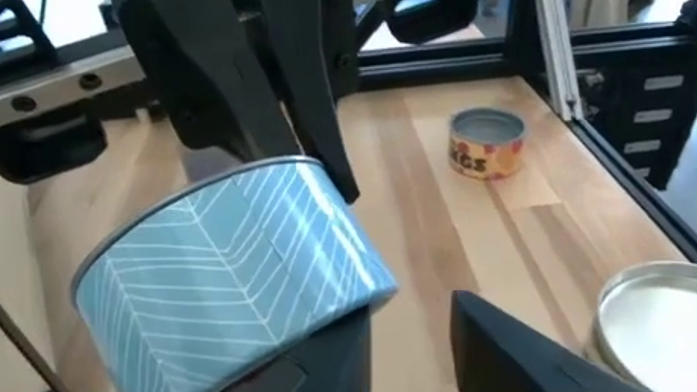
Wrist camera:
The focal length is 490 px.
Operator: I'm trying to figure out if the surface at (240, 233) or the surface at (269, 117) is closer to the camera. Which?
Robot: The surface at (240, 233).
Operator: Depth estimate for the chevron label at (228, 278), please. Round it.
Robot: Roughly 9 centimetres.
Operator: Which is nearer to the camera, would you say: the surface at (225, 265) or the surface at (541, 283)?
Robot: The surface at (225, 265).
